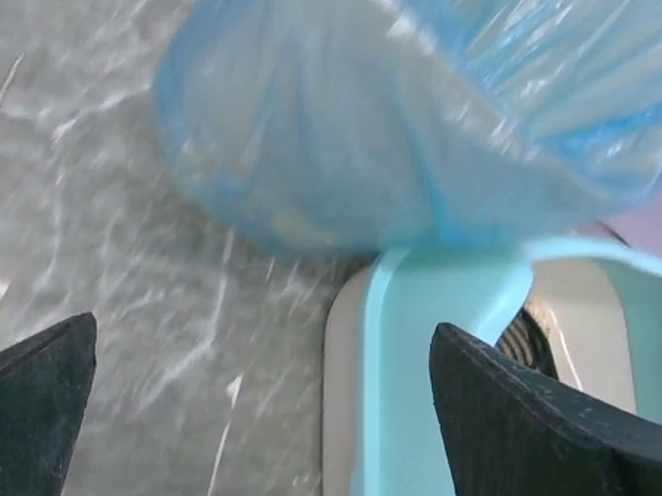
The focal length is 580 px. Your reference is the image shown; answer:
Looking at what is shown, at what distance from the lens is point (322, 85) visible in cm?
24.2

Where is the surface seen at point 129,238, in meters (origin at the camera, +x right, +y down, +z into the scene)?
(-0.142, -0.007, 0.397)

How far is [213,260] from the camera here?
43.1 cm

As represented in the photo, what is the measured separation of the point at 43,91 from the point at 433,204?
0.895 ft

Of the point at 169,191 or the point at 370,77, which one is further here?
the point at 169,191

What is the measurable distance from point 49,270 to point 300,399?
212 millimetres

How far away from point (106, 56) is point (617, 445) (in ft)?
1.382

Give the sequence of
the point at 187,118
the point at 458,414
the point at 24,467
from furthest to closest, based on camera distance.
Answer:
the point at 187,118 → the point at 458,414 → the point at 24,467

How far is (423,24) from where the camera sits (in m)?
0.209

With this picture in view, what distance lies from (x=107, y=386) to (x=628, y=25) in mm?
385

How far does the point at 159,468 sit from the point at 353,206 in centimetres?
22.6

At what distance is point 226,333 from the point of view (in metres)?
0.428

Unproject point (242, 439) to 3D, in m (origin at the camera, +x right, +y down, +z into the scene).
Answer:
(-0.066, 0.144, 0.423)

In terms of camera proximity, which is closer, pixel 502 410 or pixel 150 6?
pixel 502 410

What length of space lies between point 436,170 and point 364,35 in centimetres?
7.7

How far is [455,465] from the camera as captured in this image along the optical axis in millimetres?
126

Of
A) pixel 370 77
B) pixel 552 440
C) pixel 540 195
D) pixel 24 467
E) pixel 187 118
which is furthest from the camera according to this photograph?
pixel 187 118

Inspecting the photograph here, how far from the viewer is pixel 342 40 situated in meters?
0.220

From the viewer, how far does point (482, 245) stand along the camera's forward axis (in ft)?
1.151

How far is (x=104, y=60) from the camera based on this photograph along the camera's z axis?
1.331 feet

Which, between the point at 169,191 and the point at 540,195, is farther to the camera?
the point at 169,191

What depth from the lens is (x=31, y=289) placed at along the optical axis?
0.356 m

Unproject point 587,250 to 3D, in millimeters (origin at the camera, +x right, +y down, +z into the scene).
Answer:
(183, 2, 426)
